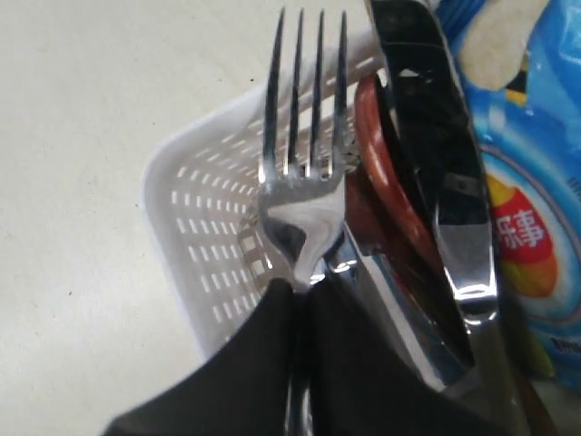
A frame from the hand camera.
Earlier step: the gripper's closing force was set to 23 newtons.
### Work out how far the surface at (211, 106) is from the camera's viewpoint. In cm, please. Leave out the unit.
22.6

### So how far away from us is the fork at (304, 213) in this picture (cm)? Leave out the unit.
12.3

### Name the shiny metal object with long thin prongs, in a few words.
A metal fork

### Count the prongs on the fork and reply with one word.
Four

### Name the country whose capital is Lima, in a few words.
Peru

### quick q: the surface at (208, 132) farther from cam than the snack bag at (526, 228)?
yes

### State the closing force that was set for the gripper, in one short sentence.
The closing force was set to 23 newtons.

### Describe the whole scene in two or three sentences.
A silver fork is in front of a white plastic basket with small holes in its sides, which holds several other items. A blue package with a red and yellow logo is on the right, and a pale surface fills the left. Dark, blurry gripper parts show at the bottom.

